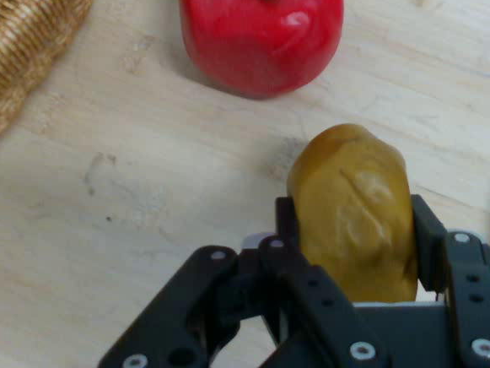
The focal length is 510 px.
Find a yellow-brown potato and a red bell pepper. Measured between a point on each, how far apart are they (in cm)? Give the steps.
Yellow-brown potato: at (356, 208), depth ≈ 16.9 cm
Red bell pepper: at (261, 26), depth ≈ 21.2 cm
Difference in the image plane ≈ 7.8 cm
Depth difference = 21.2 - 16.9 = 4.3 cm
Total distance = √(difference in the image plane² + depth difference²) = √(7.8² + 4.3²) = 8.9 cm
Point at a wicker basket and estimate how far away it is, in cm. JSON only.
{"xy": [31, 22], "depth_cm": 22.7}
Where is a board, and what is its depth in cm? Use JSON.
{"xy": [149, 182], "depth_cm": 24.4}
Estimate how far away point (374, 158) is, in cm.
17.9
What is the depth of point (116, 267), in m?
0.233
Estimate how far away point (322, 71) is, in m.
0.264
